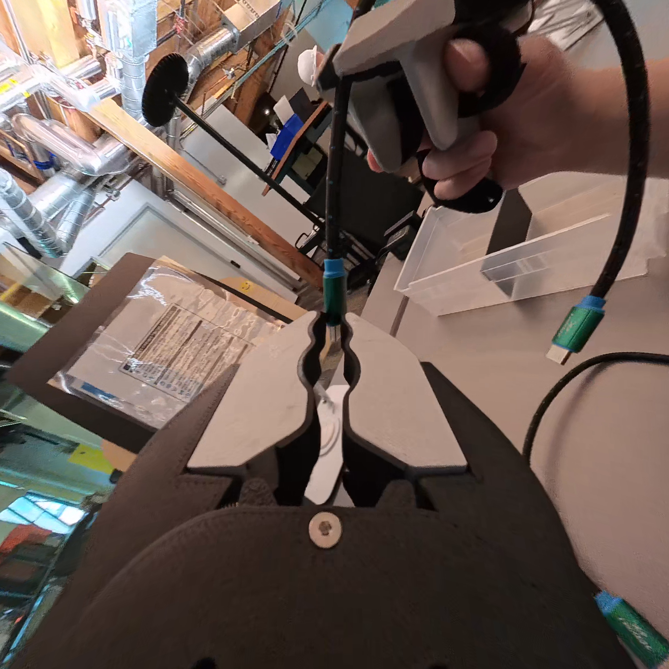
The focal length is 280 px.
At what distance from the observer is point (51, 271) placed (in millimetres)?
2200

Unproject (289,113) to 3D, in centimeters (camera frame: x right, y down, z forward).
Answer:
(-33.9, -164.9, 209.0)

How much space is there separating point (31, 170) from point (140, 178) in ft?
3.968

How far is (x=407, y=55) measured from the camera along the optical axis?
11.8 cm

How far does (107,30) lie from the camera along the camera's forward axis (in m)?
1.975

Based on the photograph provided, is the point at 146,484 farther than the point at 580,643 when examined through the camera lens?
Yes

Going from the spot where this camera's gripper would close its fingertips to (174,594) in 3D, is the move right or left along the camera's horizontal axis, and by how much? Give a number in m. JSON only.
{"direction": "left", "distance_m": 0.024}

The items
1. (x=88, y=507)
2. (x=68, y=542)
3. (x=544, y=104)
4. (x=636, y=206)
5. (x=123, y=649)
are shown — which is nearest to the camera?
(x=123, y=649)

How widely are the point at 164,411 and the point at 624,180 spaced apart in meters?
0.706

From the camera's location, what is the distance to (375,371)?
3.57 inches

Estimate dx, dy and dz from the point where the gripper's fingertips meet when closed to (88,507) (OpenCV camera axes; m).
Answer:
(-4.210, 2.962, 4.657)

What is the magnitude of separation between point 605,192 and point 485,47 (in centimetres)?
40.4

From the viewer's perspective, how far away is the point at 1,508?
4.799m

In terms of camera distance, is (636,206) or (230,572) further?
(636,206)

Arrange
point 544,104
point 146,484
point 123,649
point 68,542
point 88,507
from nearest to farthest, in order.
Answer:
point 123,649, point 146,484, point 544,104, point 68,542, point 88,507

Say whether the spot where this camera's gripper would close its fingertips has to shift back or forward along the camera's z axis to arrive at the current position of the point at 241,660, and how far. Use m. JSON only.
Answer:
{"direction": "back", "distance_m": 0.107}

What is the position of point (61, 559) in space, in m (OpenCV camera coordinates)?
(-2.311, 1.901, 2.373)

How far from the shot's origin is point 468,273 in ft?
1.238

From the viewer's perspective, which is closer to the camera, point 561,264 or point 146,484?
point 146,484

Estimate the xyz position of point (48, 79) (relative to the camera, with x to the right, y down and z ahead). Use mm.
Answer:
(-2071, -1848, 2035)

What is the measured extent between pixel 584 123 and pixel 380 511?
25.0 centimetres

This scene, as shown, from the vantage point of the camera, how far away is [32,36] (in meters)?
1.994

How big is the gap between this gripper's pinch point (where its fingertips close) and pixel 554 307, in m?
0.342

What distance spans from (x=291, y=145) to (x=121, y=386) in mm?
2245

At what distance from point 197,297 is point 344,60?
1.423 ft

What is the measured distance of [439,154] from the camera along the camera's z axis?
0.580 feet

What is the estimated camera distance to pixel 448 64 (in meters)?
0.128
